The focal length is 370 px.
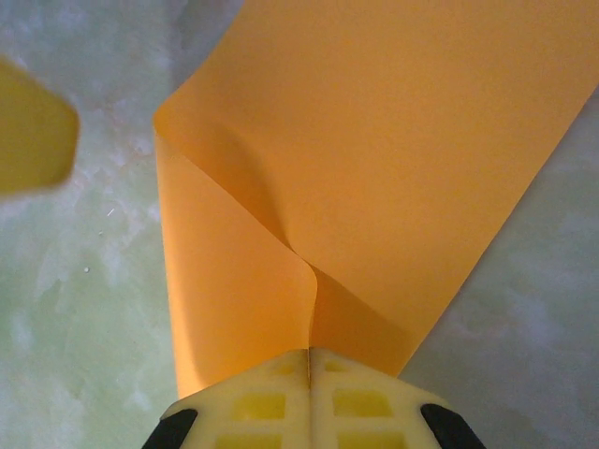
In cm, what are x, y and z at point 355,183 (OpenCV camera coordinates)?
(1.4, -1.1, 9.8)

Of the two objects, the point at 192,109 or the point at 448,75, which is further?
the point at 192,109

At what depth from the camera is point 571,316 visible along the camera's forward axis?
7.8 centimetres

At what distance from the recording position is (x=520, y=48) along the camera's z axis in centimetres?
8.7

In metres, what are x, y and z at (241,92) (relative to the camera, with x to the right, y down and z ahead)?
(-0.019, -0.042, 0.114)

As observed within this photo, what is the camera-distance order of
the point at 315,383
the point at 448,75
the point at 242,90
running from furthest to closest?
the point at 242,90 → the point at 448,75 → the point at 315,383

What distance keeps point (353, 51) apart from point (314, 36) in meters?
0.014

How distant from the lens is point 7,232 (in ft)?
0.480

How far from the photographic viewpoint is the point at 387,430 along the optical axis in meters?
0.058

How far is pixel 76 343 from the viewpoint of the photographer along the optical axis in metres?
0.127

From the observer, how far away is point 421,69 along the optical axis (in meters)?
0.095

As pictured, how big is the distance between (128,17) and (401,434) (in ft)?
0.519

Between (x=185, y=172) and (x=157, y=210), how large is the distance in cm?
1.6

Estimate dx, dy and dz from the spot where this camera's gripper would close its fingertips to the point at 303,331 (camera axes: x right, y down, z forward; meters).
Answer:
(-0.001, -0.008, 0.005)

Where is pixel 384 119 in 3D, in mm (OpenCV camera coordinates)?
(22, -28, 97)

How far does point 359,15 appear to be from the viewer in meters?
0.103

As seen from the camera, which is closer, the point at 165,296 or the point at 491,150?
the point at 491,150

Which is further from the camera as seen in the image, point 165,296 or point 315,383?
point 165,296

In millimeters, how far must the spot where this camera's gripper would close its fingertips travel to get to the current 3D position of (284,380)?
20

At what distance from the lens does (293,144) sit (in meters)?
0.106

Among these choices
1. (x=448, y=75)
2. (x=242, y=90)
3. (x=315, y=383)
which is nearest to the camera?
(x=315, y=383)

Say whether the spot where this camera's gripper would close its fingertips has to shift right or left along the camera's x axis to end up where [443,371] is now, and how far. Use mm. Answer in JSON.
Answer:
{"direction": "right", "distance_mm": 32}

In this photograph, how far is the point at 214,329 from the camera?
0.353 ft

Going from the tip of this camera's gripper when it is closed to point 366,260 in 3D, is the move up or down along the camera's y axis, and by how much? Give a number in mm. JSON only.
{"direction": "up", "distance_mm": 27}

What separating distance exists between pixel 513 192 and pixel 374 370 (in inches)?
2.05

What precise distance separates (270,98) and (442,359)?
0.086 metres

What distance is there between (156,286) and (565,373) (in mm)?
112
